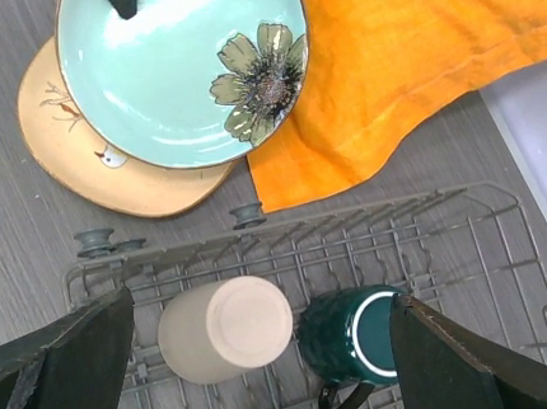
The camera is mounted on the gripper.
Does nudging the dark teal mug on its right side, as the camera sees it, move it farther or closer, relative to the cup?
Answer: closer
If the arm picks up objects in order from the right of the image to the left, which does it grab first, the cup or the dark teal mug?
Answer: the dark teal mug
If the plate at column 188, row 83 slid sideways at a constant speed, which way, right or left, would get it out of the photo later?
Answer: right
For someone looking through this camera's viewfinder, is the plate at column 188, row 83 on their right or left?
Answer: left
